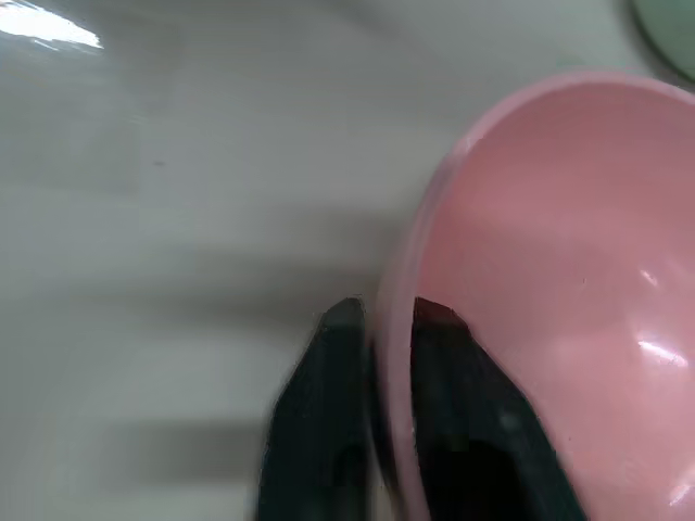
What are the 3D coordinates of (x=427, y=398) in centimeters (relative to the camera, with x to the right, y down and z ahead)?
(1.2, 2.0, 6.3)

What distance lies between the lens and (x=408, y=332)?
0.069 meters

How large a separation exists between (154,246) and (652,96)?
12.4cm

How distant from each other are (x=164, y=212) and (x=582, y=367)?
133 mm

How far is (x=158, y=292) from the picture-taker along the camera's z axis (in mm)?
117

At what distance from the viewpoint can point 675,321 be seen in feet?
0.444

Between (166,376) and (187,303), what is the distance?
0.065 feet

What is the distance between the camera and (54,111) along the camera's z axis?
11.9 centimetres

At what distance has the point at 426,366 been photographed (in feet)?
0.216

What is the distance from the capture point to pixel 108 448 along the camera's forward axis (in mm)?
104

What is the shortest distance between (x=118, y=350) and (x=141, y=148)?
5.8 centimetres

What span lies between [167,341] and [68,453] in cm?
3.3

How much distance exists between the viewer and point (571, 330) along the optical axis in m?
0.130

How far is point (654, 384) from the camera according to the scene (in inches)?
5.31

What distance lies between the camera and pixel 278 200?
13.4 centimetres

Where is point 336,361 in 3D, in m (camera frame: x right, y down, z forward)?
(-0.001, 0.016, 0.066)

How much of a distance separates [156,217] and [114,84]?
43mm

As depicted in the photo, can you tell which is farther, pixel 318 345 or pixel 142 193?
pixel 142 193

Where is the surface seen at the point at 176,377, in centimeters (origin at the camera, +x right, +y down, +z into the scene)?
(-4.4, 3.1, 11.3)

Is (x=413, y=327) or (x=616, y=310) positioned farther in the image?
(x=616, y=310)

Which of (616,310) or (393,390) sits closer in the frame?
(393,390)
